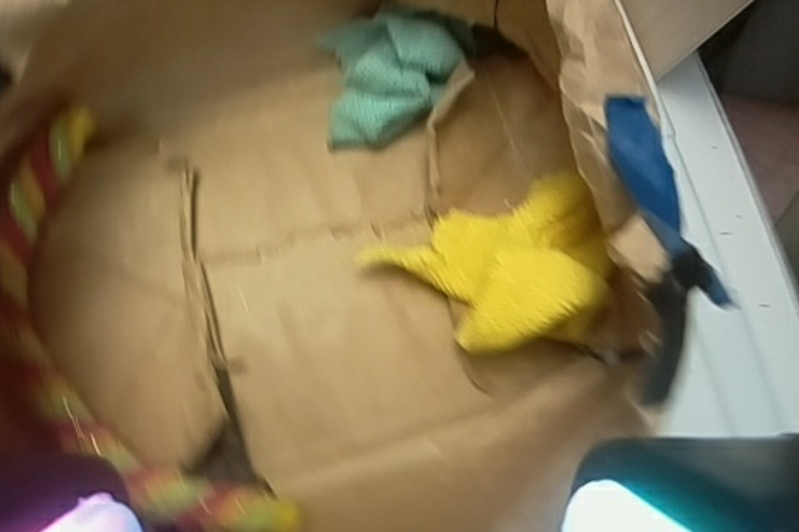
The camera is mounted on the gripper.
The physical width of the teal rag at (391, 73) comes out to 4.8 centimetres.
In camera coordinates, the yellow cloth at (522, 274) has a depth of 19.8 centimetres.
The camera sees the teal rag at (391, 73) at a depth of 23.6 centimetres.
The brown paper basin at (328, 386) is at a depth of 24.0 centimetres.
